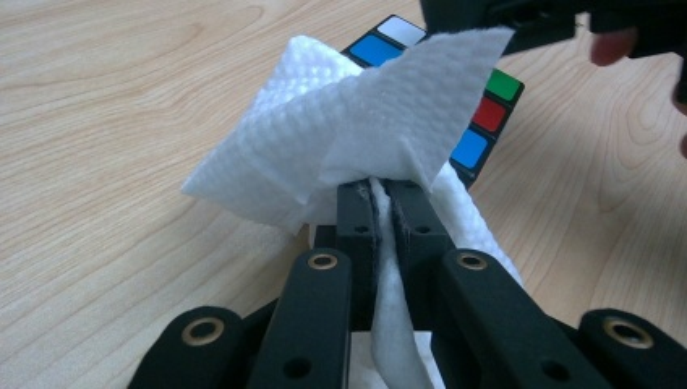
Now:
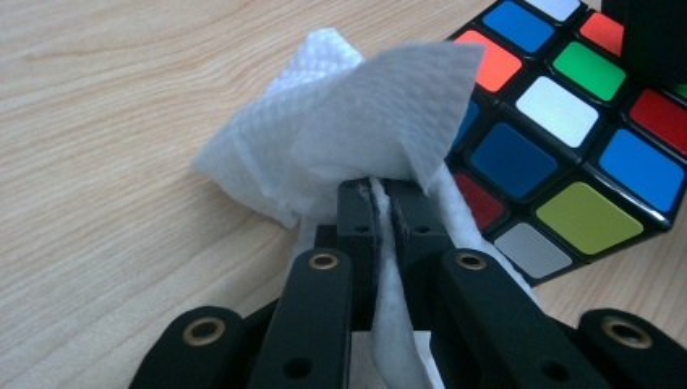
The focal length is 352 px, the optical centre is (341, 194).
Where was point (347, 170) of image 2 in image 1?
moved
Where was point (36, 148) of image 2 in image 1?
out of view
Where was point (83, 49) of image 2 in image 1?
[42, 81]
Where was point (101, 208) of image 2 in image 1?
[59, 208]
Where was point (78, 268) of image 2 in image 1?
[39, 255]
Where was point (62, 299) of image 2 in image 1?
[24, 280]
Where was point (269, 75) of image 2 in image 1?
[207, 97]
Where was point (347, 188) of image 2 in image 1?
on the gripper
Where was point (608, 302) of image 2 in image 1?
hidden
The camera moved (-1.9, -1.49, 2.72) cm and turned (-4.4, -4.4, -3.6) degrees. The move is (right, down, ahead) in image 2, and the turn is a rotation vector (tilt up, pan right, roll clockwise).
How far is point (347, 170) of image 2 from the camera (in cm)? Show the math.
In image 1: it moved, so can't triangulate
Depth by eye ≈ 8.7 cm
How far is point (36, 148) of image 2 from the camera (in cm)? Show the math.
In image 1: out of view, so can't triangulate
Depth by eye ≈ 10.8 cm
